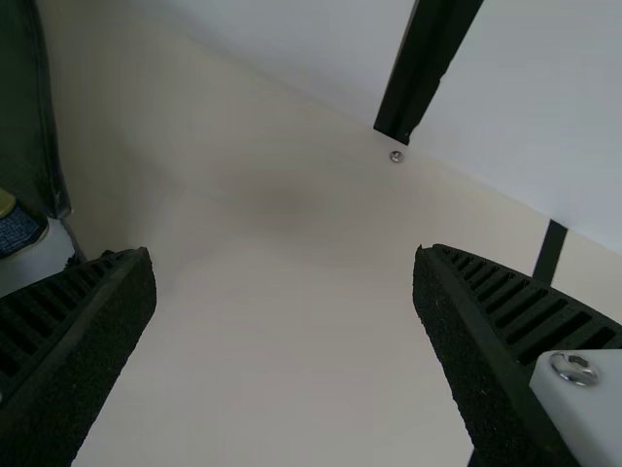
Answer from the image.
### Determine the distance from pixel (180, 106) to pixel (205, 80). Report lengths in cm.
4.2 centimetres

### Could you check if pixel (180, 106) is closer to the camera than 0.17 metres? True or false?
false

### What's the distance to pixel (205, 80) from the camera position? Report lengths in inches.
15.7 inches

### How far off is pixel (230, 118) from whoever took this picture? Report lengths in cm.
38.2 centimetres

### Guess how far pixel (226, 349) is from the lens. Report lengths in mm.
299 millimetres

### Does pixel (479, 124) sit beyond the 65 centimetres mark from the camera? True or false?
false

